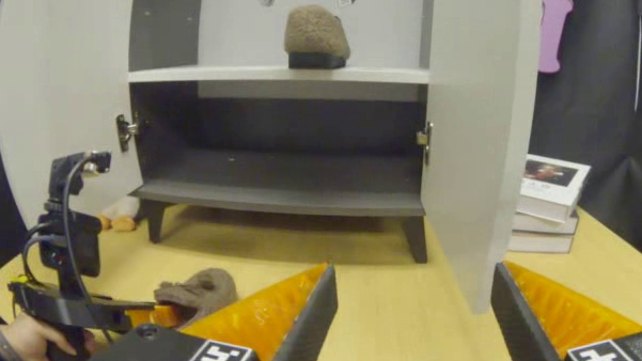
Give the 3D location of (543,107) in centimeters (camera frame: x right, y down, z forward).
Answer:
(67.0, -24.4, 85.6)

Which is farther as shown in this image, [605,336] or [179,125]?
[179,125]

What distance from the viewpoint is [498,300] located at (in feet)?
0.412

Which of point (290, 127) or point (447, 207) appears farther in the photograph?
point (290, 127)

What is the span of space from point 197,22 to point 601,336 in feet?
2.696

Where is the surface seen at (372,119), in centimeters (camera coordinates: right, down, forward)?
(10.6, -14.5, 69.8)

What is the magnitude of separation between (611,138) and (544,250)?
68.5cm

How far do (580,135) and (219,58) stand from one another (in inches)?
42.89

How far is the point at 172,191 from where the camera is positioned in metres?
0.525

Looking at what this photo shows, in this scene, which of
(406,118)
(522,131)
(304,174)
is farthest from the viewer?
(406,118)

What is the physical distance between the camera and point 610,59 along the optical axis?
2.340 feet

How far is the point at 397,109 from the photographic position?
2.236ft

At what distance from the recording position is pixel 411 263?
1.754 ft

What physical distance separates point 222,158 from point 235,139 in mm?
103

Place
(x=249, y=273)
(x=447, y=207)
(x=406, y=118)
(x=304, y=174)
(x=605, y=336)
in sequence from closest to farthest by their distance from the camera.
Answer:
(x=605, y=336) → (x=447, y=207) → (x=249, y=273) → (x=304, y=174) → (x=406, y=118)

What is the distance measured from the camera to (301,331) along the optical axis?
10.8 cm

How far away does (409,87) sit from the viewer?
65.9 cm

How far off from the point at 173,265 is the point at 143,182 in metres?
0.164

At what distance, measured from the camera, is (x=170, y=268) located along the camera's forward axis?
1.734 feet

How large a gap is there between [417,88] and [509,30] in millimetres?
510

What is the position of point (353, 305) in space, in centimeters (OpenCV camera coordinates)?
(3.5, 20.1, 45.2)

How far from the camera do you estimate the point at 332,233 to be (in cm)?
63.9

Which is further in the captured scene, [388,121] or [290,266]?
[388,121]
